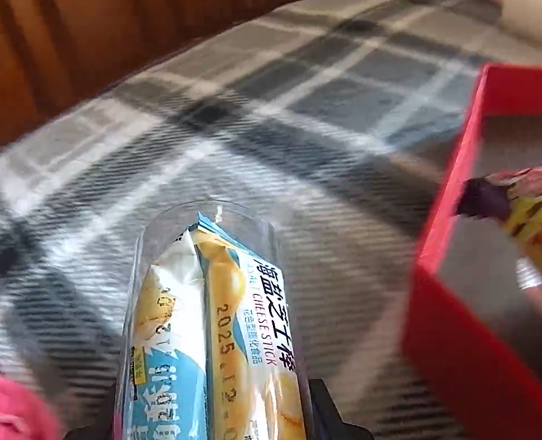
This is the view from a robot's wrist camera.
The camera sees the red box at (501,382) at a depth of 7.8 centimetres.
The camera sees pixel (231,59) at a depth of 29.9 centimetres.
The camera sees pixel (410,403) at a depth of 10.8 centimetres.
